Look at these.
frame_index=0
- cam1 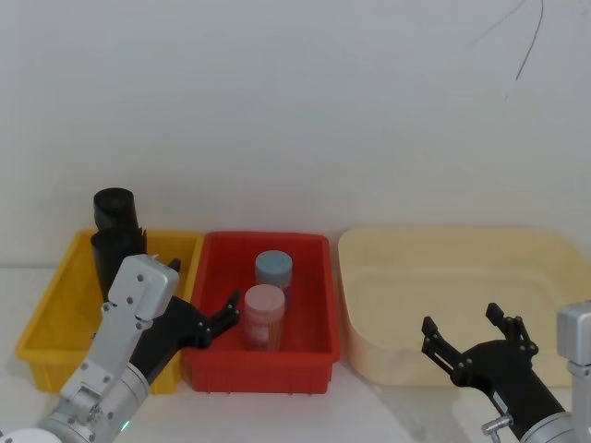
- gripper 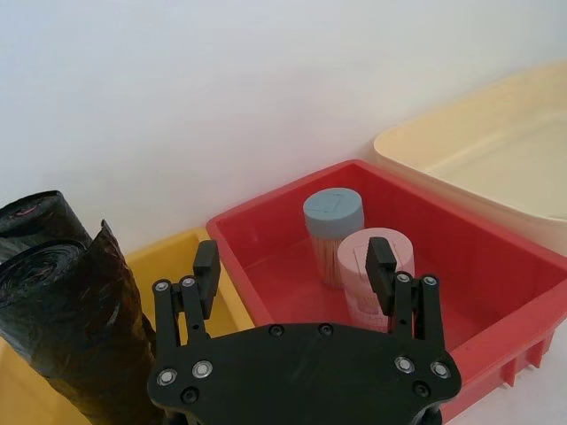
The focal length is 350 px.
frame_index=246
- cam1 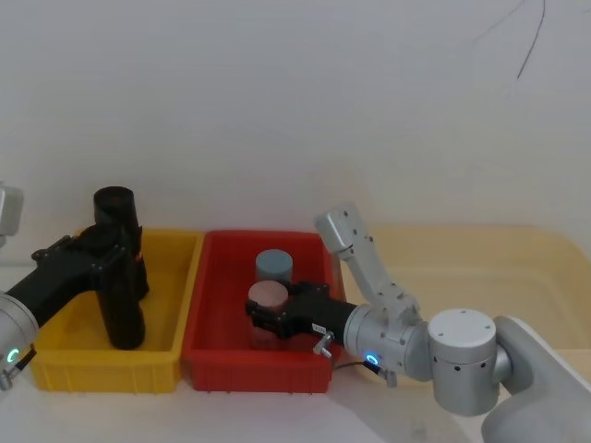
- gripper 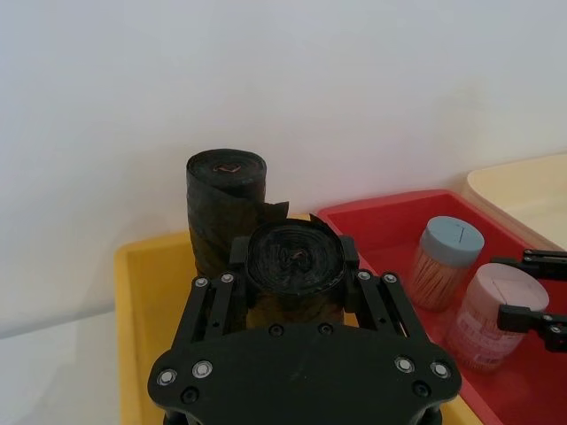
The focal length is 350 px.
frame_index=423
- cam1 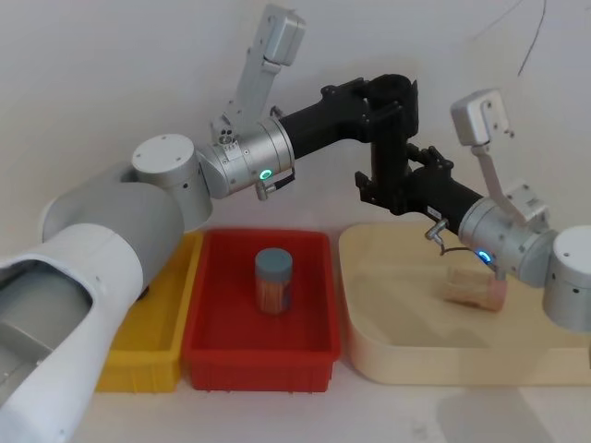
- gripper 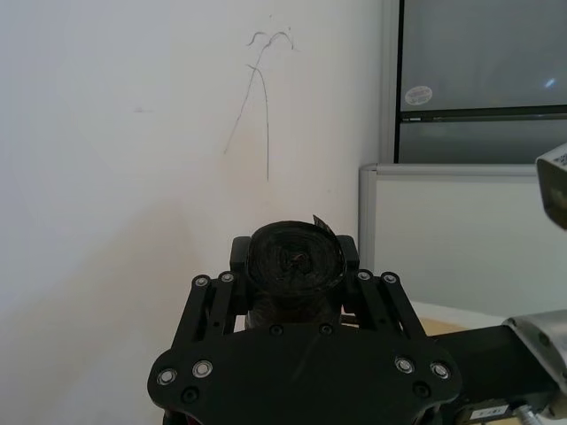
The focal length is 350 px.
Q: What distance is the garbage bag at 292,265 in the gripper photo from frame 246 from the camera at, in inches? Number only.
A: 6
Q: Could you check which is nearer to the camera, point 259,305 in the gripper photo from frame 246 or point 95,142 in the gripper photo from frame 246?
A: point 259,305 in the gripper photo from frame 246
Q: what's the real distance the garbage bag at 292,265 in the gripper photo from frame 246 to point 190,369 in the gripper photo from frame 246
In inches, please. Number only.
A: 3
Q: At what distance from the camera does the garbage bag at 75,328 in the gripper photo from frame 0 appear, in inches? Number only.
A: 6
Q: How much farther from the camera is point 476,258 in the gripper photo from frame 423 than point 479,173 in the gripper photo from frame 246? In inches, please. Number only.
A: 9
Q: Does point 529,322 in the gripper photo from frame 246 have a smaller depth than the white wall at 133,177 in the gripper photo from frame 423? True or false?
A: false
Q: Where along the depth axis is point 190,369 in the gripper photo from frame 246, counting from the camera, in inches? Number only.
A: 4
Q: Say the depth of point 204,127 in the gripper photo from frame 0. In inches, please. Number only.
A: 13
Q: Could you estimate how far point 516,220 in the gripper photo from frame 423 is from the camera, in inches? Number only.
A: 26
